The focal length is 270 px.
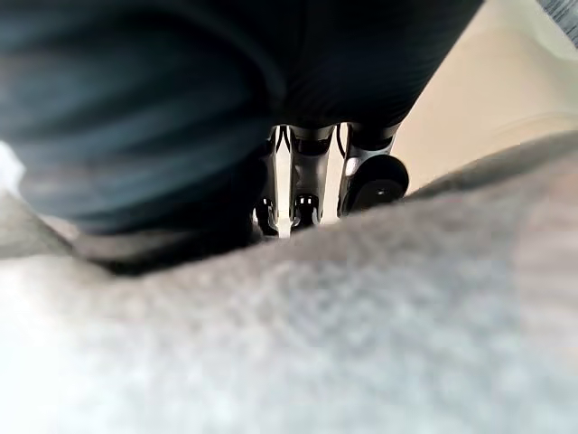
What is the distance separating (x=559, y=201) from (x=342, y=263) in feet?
0.152

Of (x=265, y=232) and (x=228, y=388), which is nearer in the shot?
(x=228, y=388)

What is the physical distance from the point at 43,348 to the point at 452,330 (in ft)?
0.257

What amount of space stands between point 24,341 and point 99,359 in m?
0.017

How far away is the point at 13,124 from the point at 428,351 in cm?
8.3

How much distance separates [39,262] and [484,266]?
95 millimetres

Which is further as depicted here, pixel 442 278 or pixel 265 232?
pixel 265 232

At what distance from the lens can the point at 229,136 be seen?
56 millimetres

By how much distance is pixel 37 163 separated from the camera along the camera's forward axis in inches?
2.04

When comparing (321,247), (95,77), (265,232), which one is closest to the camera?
(95,77)

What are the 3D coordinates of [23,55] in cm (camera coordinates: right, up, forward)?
(-3.7, 2.5, 3.8)

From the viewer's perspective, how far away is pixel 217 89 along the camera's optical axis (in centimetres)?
4.8

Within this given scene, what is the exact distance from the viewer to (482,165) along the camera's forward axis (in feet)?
0.242

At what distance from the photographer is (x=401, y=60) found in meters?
0.065

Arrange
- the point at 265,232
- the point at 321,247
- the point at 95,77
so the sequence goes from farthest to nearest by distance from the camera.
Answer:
1. the point at 265,232
2. the point at 321,247
3. the point at 95,77

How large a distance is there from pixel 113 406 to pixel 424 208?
0.250 ft

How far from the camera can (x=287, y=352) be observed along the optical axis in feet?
0.176

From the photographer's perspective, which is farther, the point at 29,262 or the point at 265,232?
the point at 265,232

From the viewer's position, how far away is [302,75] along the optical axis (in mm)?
64

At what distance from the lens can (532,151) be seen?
71 mm

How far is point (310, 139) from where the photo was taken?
4.78 inches

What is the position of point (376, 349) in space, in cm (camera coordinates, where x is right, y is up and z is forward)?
(1.8, -2.3, 5.1)

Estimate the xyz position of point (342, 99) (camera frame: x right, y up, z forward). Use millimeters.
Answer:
(16, 34, 73)
